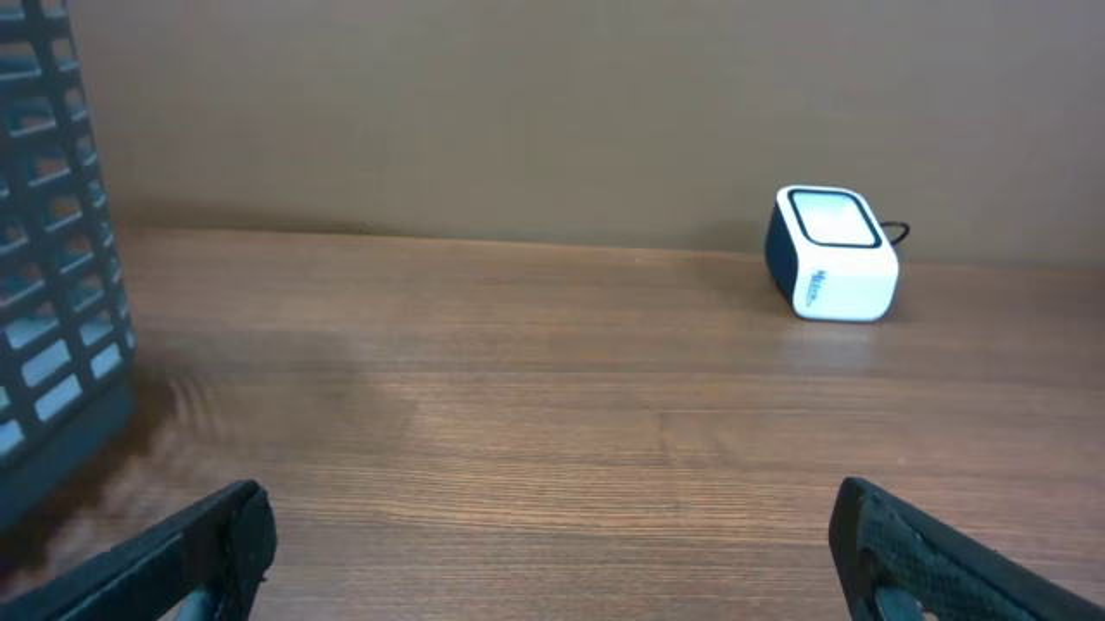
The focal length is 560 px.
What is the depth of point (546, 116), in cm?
56.7
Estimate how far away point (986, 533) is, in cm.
30.4
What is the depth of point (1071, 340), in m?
0.490
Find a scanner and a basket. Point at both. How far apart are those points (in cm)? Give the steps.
Scanner: pixel (833, 252), depth ≈ 48.0 cm
Basket: pixel (52, 311), depth ≈ 28.2 cm
Gap in the image plane ≈ 49.7 cm
Depth gap = 48.0 − 28.2 = 19.8 cm
Total distance = √(gap in the image plane² + depth gap²) = √(49.7² + 19.8²) = 53.5 cm
